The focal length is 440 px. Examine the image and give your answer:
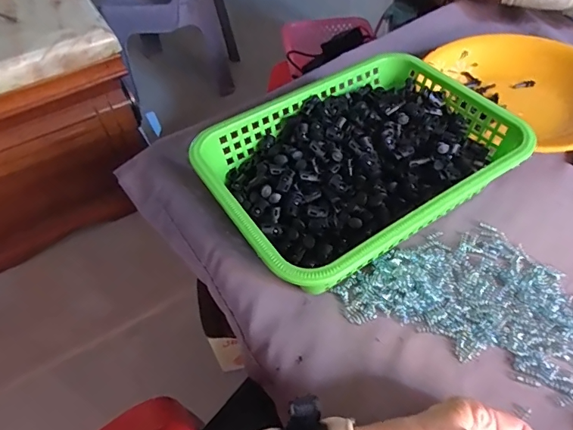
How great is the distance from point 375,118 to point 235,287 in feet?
0.772

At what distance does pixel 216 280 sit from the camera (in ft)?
1.439

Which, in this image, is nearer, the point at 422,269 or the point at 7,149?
the point at 422,269

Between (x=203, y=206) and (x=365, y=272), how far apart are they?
0.605 ft

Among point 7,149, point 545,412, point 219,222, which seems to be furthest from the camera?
point 7,149

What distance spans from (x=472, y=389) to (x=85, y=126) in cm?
86.4

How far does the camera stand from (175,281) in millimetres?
1433

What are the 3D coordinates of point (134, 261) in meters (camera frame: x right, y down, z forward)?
(-0.447, 0.137, 1.296)

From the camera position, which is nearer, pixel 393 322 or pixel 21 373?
pixel 393 322

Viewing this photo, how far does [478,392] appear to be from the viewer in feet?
1.144

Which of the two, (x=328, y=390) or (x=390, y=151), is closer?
(x=328, y=390)

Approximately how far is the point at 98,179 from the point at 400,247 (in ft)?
2.721

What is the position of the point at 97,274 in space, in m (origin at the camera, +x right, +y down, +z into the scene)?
(-0.533, 0.168, 1.245)

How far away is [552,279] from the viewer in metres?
0.402

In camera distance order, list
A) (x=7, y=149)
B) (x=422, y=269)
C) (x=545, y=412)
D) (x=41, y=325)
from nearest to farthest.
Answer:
(x=545, y=412) → (x=422, y=269) → (x=7, y=149) → (x=41, y=325)

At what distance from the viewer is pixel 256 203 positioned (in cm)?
43.5

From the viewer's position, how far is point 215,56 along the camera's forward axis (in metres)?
1.409

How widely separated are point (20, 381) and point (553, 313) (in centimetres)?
141.6

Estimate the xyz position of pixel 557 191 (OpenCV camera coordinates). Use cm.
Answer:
(29.6, -2.6, 46.7)

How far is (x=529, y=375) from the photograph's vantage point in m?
0.347

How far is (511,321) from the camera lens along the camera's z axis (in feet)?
1.235

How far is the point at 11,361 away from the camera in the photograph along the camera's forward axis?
4.075 feet

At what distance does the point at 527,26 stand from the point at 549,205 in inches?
15.39
